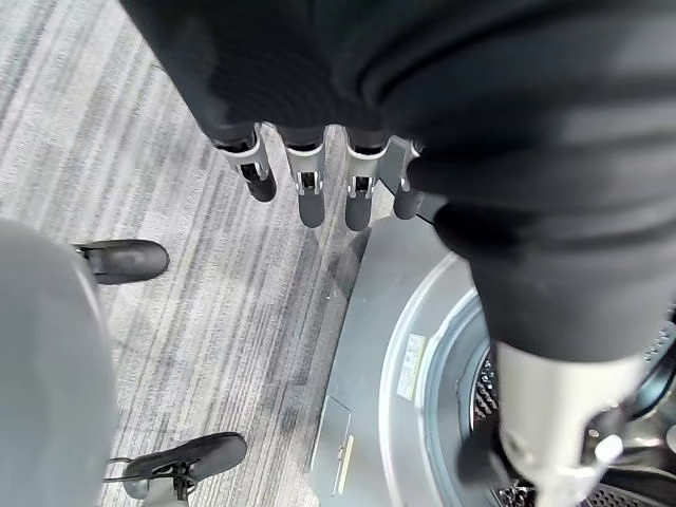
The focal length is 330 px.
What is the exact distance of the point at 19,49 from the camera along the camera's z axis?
458 mm

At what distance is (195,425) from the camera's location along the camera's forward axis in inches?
21.83

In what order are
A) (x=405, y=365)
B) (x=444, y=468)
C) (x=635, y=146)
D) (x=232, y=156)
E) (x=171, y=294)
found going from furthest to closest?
1. (x=171, y=294)
2. (x=405, y=365)
3. (x=444, y=468)
4. (x=232, y=156)
5. (x=635, y=146)

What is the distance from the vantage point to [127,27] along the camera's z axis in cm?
51.1

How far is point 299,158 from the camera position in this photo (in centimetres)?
14.4

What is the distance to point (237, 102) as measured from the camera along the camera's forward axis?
8.0cm

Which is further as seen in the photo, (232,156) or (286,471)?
(286,471)

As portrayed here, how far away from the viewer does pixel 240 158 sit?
5.18 inches

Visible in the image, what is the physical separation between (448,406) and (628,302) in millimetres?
383

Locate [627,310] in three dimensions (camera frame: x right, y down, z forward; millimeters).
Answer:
(53, 7, 62)

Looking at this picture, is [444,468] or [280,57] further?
[444,468]

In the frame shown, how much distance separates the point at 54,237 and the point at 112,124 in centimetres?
18.8

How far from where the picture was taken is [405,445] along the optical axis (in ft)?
1.354

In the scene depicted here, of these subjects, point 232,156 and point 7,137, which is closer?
point 232,156

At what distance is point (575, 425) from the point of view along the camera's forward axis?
7.9 centimetres

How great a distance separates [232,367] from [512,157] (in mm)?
597

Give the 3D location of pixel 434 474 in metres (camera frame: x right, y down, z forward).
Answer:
(0.101, 0.229, 0.375)

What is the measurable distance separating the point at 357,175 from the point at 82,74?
578 mm

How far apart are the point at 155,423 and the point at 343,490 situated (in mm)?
315

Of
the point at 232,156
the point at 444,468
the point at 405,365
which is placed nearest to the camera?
the point at 232,156

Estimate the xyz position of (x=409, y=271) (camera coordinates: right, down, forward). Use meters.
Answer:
(0.094, -0.001, 0.487)

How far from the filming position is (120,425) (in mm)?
510

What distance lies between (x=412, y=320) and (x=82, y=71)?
609 mm
